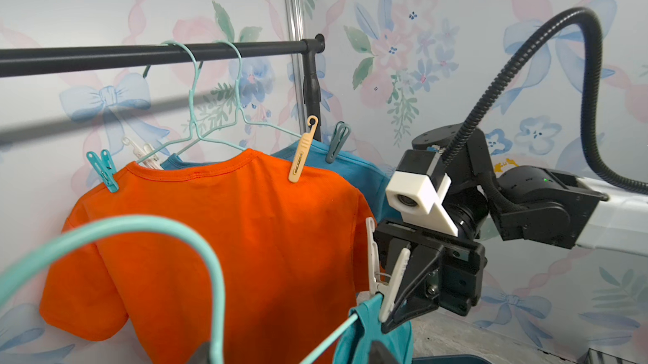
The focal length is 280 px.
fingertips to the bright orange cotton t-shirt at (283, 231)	0.286 metres
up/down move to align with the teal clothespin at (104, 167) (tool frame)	down by 0.052 metres
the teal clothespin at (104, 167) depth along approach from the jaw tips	0.281 metres
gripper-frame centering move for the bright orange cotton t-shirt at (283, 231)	left by 0.013 metres, down by 0.130 metres
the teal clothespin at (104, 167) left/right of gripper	left
